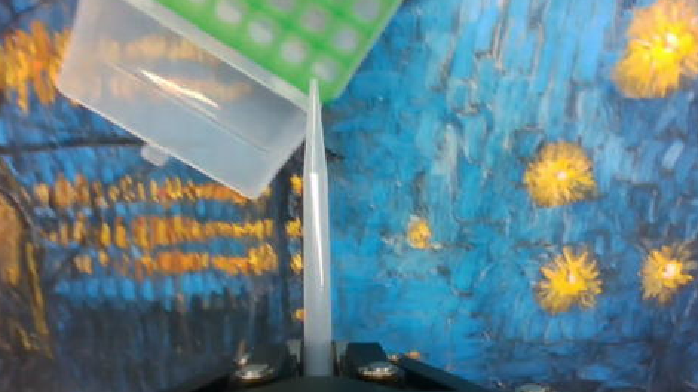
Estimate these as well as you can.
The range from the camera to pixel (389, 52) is 17 in.
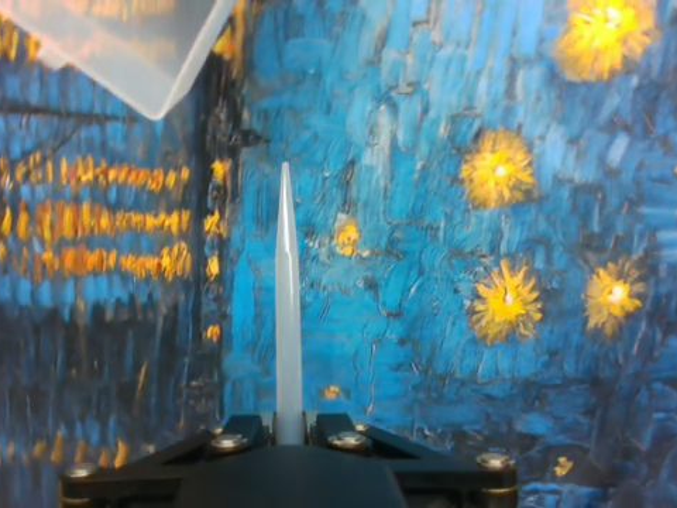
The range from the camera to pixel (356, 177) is 17 in.
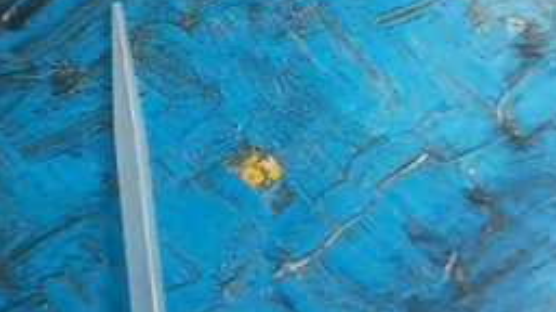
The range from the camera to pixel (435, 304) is 13 in.
